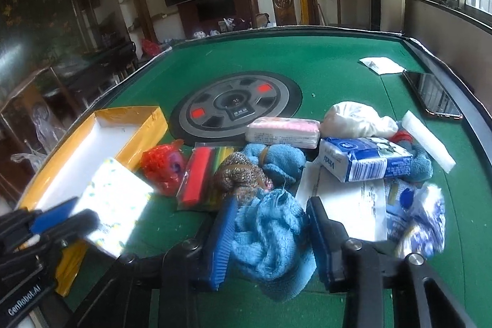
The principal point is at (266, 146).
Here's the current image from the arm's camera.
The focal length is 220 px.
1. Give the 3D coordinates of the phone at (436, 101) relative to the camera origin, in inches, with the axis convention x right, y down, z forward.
(11.0, -3.1, 11.0)
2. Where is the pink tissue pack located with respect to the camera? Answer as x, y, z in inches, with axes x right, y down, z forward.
(1.3, -0.6, 8.7)
